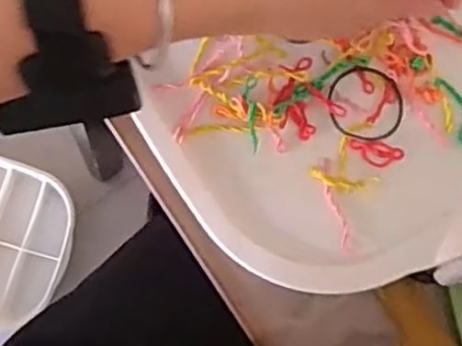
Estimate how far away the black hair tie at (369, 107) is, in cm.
37.6
